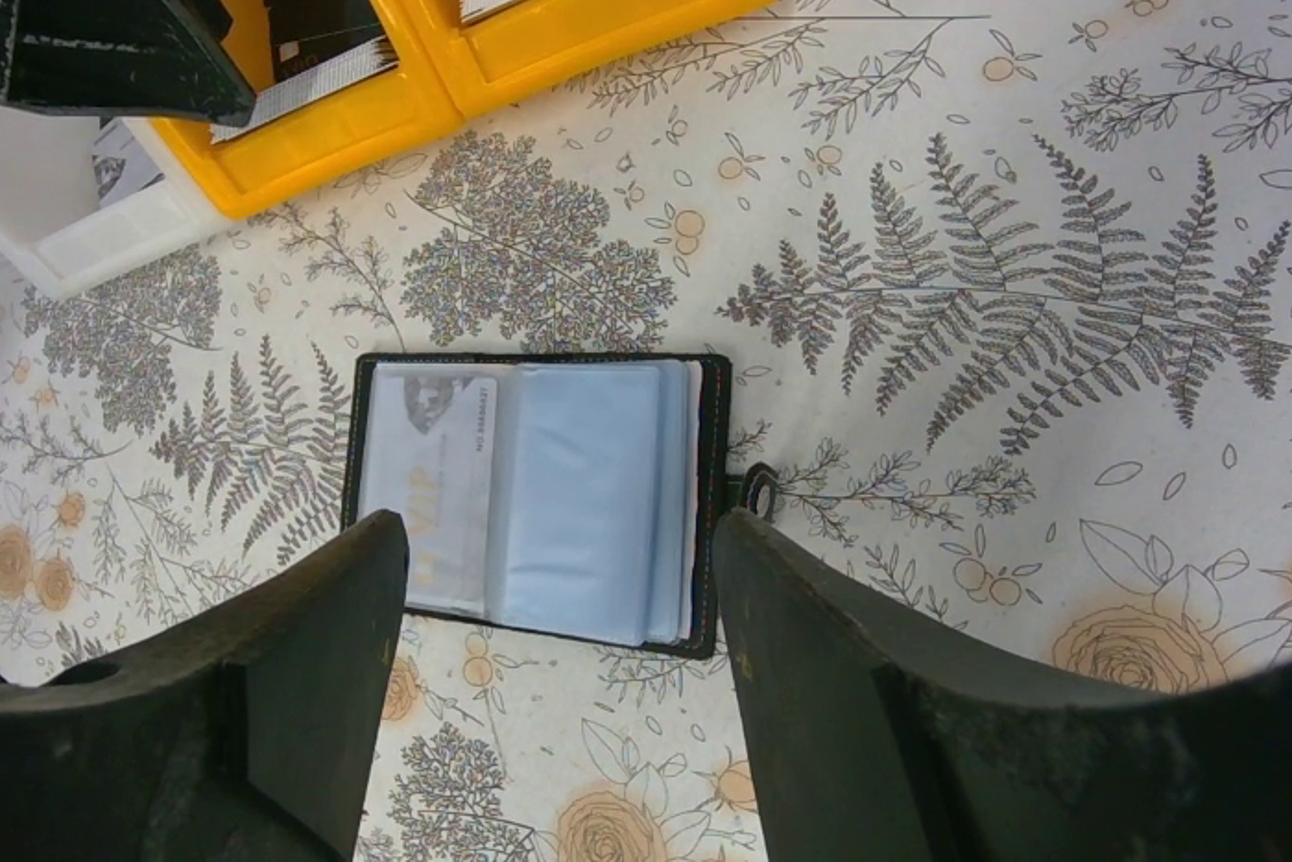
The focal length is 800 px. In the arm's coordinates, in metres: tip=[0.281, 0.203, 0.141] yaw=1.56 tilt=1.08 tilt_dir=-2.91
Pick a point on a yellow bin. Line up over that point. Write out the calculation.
Yellow bin: at (602, 17)
Where the gripper would land: (731, 534)
Offset right in the picture ≈ -0.030 m
Offset up in the picture ≈ 0.179 m
Picture right, in the arm's axes = (cos(yaw), sin(yaw)) = (cos(1.56), sin(1.56)) = (0.011, 1.000)
Picture up, in the arm's axes = (-sin(yaw), cos(yaw)) = (-1.000, 0.011)
Move = offset right × picture right + offset up × picture up = -0.030 × (0.011, 1.000) + 0.179 × (-1.000, 0.011) = (-0.179, -0.028) m
Goal = tip + move = (0.281, 0.203) + (-0.179, -0.028) = (0.102, 0.175) m
Distance to move = √((-0.179)² + (-0.028)²) = 0.181 m
Lined up to begin with (within 0.02 m)? 0.181 ≥ 0.02, so no
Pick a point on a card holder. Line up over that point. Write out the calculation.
Card holder: at (541, 613)
Where the gripper would land: (731, 534)
Offset right in the picture ≈ -0.066 m
Offset up in the picture ≈ -0.027 m
Picture right, in the arm's axes = (cos(yaw), sin(yaw)) = (cos(1.56), sin(1.56)) = (0.011, 1.000)
Picture up, in the arm's axes = (-sin(yaw), cos(yaw)) = (-1.000, 0.011)
Move = offset right × picture right + offset up × picture up = -0.066 × (0.011, 1.000) + (-0.027) × (-1.000, 0.011) = (0.026, -0.066) m
Goal = tip + move = (0.281, 0.203) + (0.026, -0.066) = (0.307, 0.137) m
Distance to move = √(0.026² + (-0.066)²) = 0.071 m
Lined up to begin with (within 0.02 m)? 0.071 ≥ 0.02, so no
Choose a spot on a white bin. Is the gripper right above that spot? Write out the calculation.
White bin: at (19, 183)
Where the gripper would land: (731, 534)
Offset right in the picture ≈ -0.349 m
Offset up in the picture ≈ 0.181 m
Picture right, in the arm's axes = (cos(yaw), sin(yaw)) = (cos(1.56), sin(1.56)) = (0.011, 1.000)
Picture up, in the arm's axes = (-sin(yaw), cos(yaw)) = (-1.000, 0.011)
Move = offset right × picture right + offset up × picture up = -0.349 × (0.011, 1.000) + 0.181 × (-1.000, 0.011) = (-0.185, -0.347) m
Goal = tip + move = (0.281, 0.203) + (-0.185, -0.347) = (0.096, -0.144) m
Distance to move = √((-0.185)² + (-0.347)²) = 0.393 m
Lined up (within 0.02 m)? 0.393 ≥ 0.02, so no
